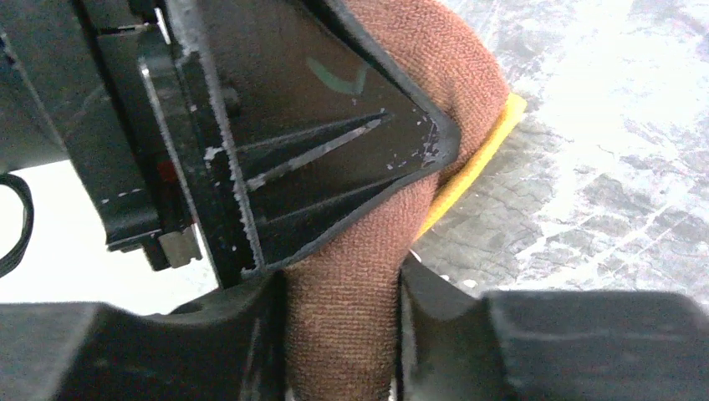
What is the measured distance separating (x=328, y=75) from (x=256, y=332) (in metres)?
0.060

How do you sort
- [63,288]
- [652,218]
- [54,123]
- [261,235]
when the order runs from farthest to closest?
[63,288] > [652,218] > [261,235] > [54,123]

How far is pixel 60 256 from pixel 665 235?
0.317 m

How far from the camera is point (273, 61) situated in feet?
0.256

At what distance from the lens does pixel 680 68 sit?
0.430 ft

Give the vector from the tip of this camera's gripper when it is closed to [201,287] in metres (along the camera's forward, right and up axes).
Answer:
(0.042, -0.079, -0.028)

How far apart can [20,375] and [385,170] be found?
88 mm

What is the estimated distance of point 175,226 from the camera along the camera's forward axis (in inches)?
3.01

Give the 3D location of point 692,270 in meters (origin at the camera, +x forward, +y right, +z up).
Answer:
(0.125, 0.116, -0.025)

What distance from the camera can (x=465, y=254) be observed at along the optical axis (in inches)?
5.90

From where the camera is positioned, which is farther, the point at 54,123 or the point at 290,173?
the point at 290,173

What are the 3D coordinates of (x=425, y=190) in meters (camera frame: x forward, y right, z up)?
(0.120, 0.021, 0.003)

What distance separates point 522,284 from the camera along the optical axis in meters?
0.142

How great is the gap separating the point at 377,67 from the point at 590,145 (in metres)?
0.097

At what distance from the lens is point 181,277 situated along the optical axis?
196 mm

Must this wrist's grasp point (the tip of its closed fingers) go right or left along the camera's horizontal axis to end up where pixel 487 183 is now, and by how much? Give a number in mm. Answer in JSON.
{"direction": "right", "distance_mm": 58}

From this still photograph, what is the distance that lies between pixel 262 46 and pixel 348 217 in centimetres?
4.7

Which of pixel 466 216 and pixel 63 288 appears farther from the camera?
pixel 63 288

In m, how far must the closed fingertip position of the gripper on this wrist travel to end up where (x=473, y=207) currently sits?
0.055

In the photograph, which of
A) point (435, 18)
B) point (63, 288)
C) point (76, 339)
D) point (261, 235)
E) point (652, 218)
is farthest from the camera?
point (63, 288)

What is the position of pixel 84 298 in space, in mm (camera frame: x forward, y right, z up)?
(218, -168, -61)

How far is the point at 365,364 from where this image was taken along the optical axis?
10.2 centimetres

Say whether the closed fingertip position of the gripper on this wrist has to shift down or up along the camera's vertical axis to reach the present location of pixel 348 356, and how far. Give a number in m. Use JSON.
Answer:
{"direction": "down", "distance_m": 0.025}

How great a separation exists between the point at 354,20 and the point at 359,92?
0.70 inches

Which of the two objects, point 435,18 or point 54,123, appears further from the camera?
point 435,18

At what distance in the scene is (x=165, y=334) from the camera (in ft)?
0.143

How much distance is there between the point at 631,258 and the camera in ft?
0.430
